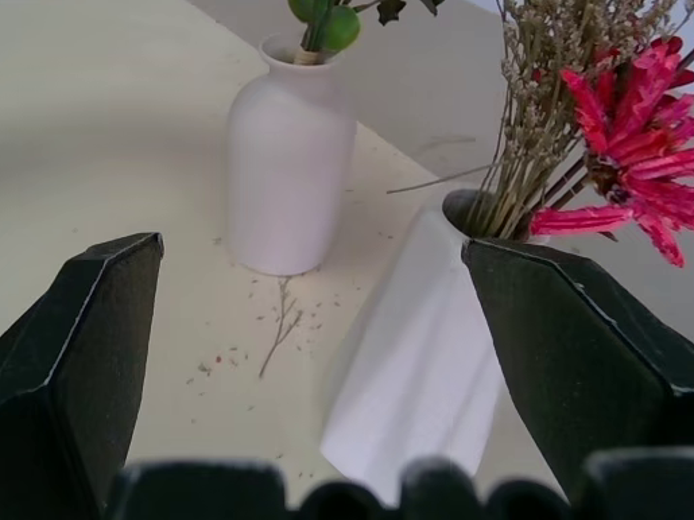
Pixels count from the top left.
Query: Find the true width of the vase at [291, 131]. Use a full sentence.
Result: Edge to edge, the vase at [291, 131] spans 7.1 cm.
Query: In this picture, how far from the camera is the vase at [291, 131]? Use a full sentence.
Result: The camera depth at the vase at [291, 131] is 28.4 cm.
